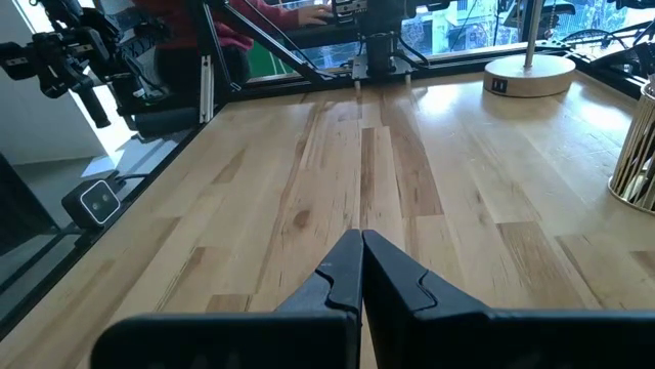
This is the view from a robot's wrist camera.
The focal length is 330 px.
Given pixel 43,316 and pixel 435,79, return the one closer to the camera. pixel 43,316
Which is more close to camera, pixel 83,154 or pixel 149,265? pixel 149,265
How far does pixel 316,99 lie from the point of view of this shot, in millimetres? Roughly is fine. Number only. 684
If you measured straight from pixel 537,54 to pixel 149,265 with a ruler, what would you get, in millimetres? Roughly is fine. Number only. 715
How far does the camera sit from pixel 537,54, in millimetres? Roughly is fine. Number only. 616
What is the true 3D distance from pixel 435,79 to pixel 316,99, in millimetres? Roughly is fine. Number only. 247
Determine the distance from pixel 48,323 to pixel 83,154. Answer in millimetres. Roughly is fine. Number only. 2939
